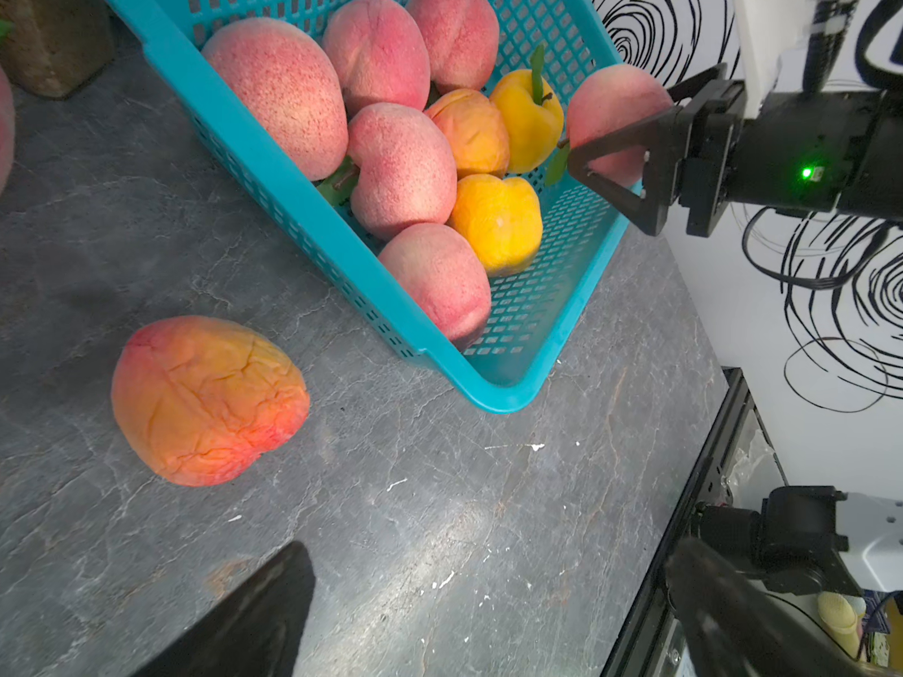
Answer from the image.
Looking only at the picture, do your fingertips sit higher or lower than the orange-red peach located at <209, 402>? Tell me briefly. The fingertips are lower in the picture.
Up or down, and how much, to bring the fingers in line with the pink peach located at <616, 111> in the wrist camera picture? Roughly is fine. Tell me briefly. 102 mm up in the wrist view.
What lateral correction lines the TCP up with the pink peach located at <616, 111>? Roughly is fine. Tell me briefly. Looks like 81 mm to the right.
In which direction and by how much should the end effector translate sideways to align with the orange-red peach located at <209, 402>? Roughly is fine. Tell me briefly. 113 mm to the left.
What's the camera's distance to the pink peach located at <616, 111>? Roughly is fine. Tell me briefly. Around 245 mm.
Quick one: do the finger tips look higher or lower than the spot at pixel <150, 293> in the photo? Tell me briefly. The finger tips are lower in the photo.
